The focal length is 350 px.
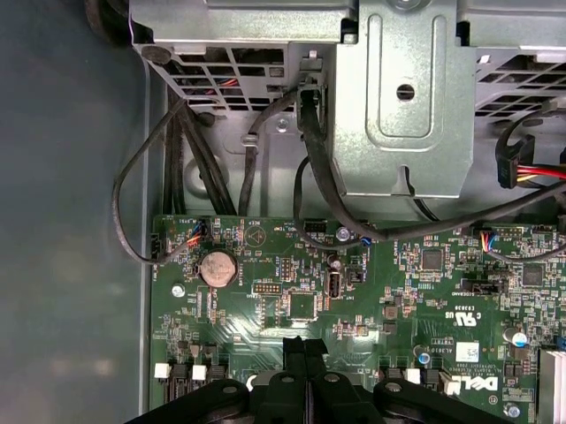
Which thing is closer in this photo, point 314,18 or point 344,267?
point 314,18

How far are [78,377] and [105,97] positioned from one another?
11.9 centimetres

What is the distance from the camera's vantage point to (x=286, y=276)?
20.2cm

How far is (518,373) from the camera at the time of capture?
0.198 m

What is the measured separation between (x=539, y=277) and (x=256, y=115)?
19.0 cm

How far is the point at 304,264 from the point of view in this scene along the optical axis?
0.202 m

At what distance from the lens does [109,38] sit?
0.470ft

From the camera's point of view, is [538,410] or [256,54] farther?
[538,410]

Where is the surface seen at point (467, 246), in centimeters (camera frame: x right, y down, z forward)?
(10.6, 1.7, 20.0)

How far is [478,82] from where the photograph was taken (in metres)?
0.153

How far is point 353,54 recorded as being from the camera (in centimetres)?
11.9

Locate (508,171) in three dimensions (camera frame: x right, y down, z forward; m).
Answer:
(0.106, -0.021, 0.162)

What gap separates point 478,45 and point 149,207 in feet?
0.572

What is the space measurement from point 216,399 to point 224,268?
0.335 ft

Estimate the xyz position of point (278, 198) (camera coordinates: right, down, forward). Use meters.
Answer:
(-0.003, -0.011, 0.216)

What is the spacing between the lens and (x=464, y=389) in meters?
0.201

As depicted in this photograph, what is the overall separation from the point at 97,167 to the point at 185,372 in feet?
0.377

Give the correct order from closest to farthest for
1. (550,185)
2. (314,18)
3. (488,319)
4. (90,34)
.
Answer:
(314,18)
(90,34)
(550,185)
(488,319)

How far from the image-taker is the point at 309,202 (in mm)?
214

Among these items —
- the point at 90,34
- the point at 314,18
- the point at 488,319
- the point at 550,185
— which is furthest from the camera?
the point at 488,319

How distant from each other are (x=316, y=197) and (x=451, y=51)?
113 millimetres

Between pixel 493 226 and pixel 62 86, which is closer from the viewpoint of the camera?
pixel 62 86

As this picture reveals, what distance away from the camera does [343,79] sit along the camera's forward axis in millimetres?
120
